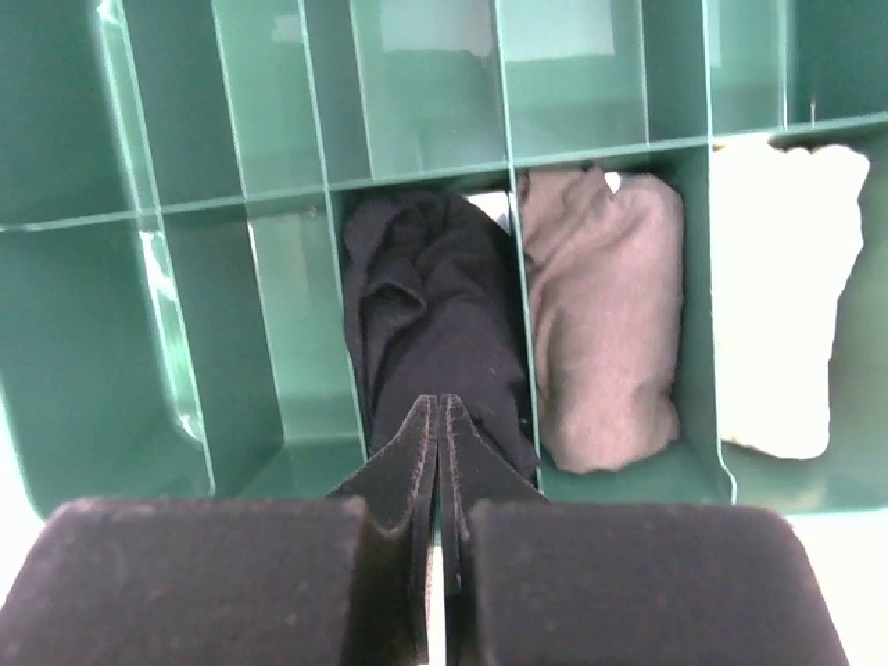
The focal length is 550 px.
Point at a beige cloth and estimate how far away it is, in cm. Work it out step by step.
Pixel: (602, 250)
Opposite edges: (599, 169), (613, 469)
Size in the image = sqrt((613 - 599)^2 + (469 - 169)^2) = 300 px
Real size ≈ 10.4 cm
Depth = focal length * real size / size in the image = 550 * 10.4 / 300 = 19.1 cm
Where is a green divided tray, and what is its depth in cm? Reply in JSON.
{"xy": [192, 146], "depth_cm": 20.6}
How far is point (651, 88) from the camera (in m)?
0.212
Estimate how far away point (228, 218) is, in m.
0.226
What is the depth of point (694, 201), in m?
0.175
